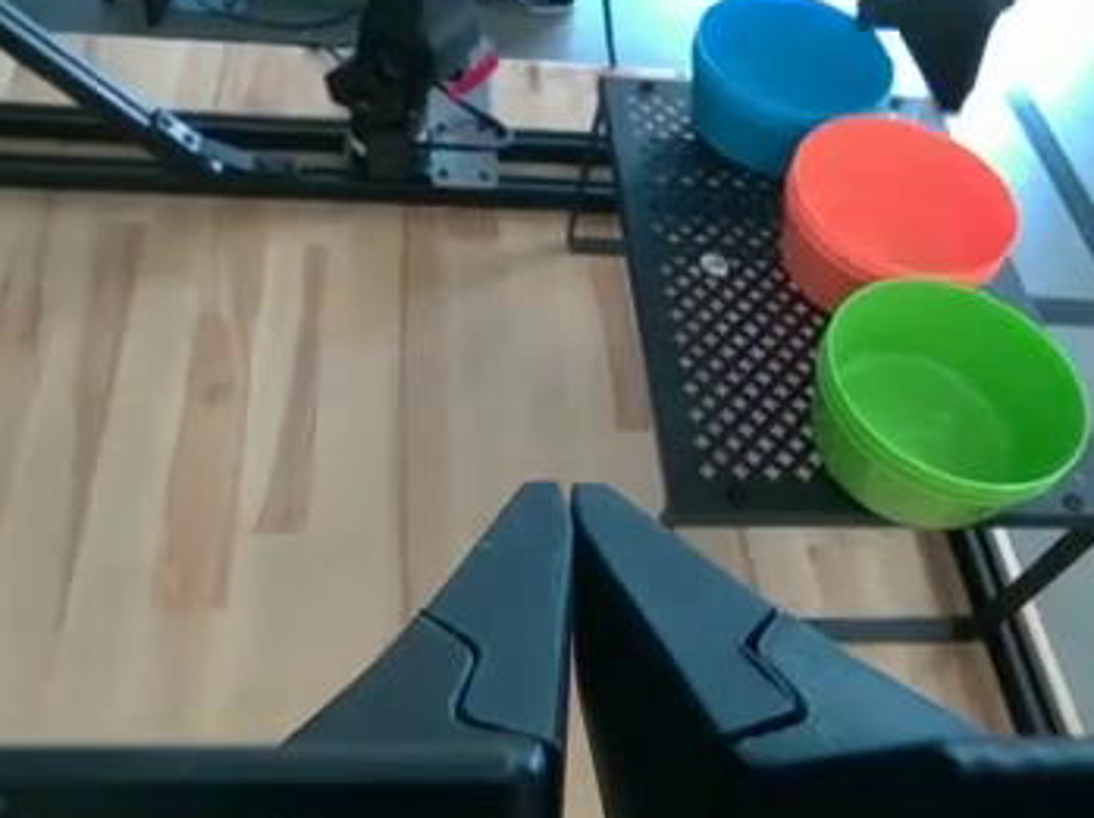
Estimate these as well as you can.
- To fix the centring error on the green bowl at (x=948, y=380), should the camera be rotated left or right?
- Right
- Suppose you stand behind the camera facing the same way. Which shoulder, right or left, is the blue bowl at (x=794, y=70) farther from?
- Left
